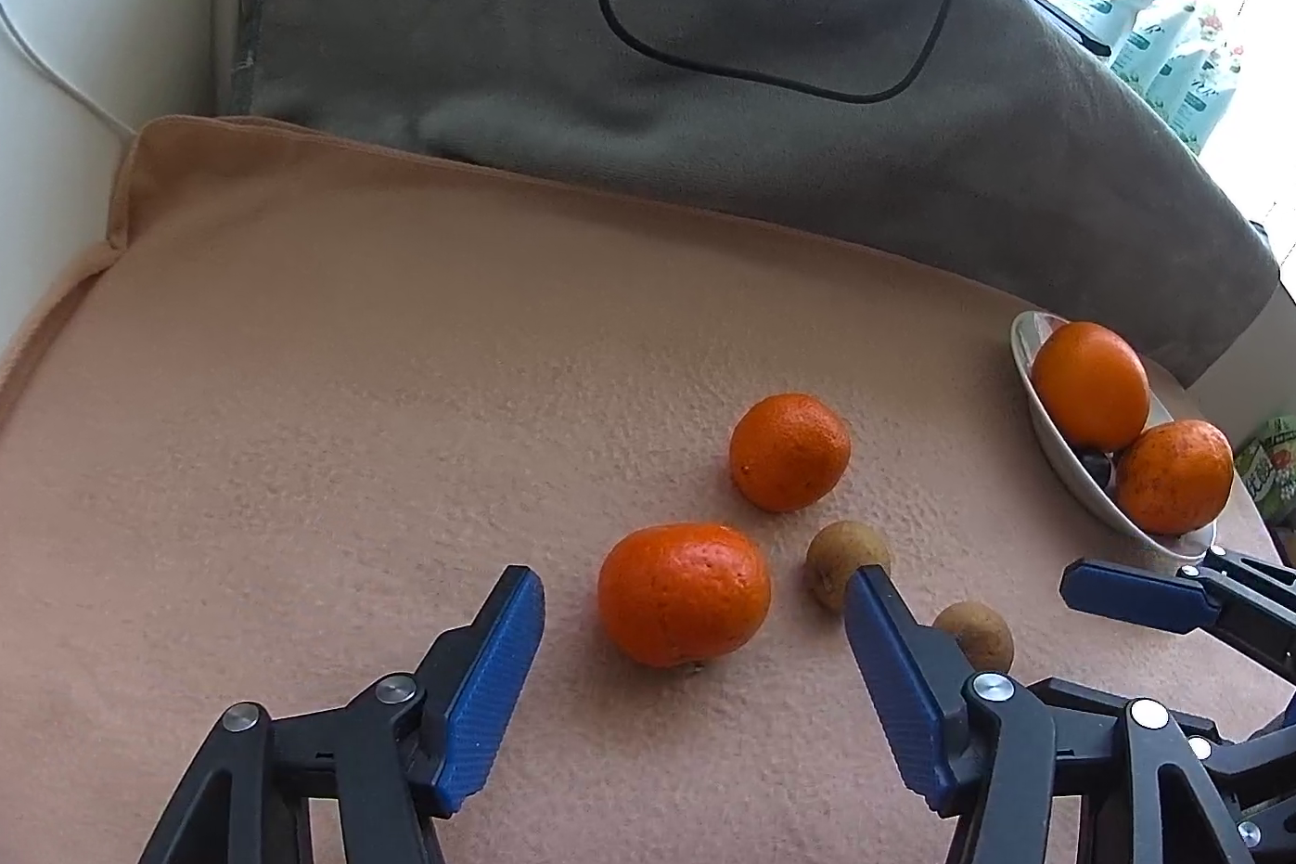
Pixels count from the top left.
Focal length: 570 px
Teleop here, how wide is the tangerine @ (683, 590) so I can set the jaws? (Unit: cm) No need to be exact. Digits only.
4
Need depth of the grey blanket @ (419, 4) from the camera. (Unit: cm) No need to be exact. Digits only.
18
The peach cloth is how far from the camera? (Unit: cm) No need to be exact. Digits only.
15
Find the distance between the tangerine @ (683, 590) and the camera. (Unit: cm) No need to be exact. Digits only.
12
